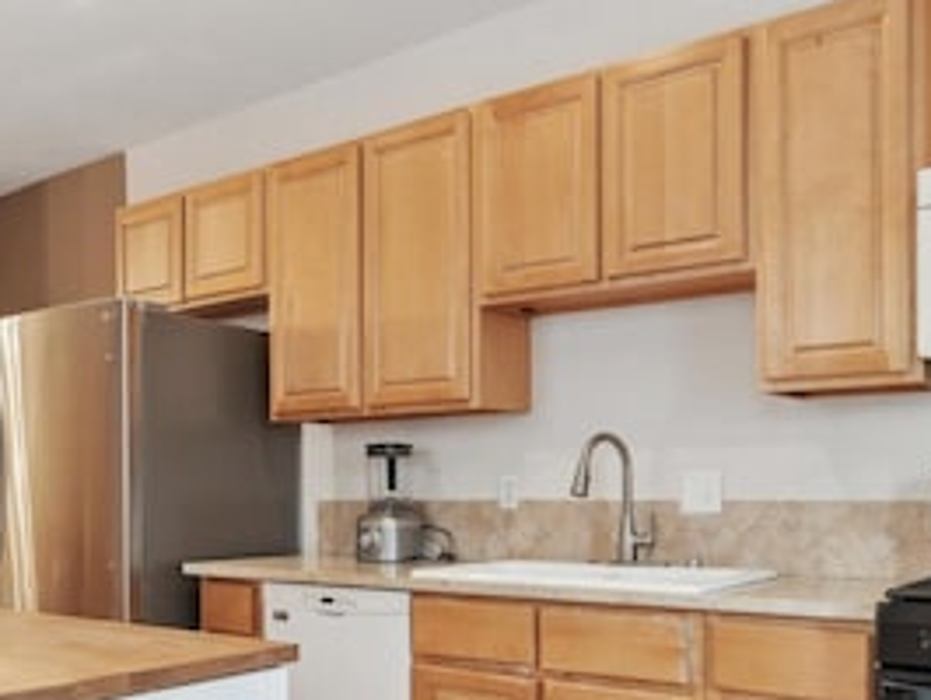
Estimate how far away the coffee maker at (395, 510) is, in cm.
340.8
